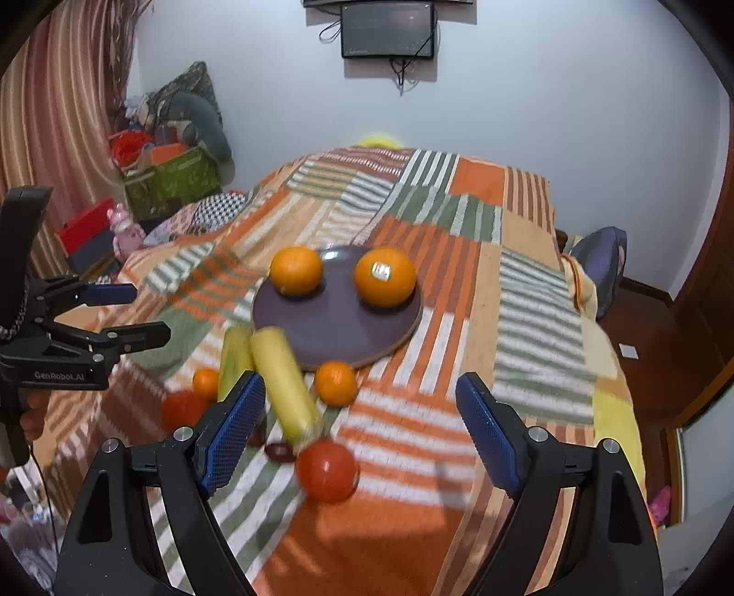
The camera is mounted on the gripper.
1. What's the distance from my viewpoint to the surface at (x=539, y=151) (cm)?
96.2
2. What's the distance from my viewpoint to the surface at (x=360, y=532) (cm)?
14.9
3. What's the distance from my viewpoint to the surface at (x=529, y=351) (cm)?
26.3
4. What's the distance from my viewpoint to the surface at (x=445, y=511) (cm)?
15.7
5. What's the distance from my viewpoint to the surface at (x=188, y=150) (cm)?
118.0
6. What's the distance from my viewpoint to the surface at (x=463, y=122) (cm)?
100.6
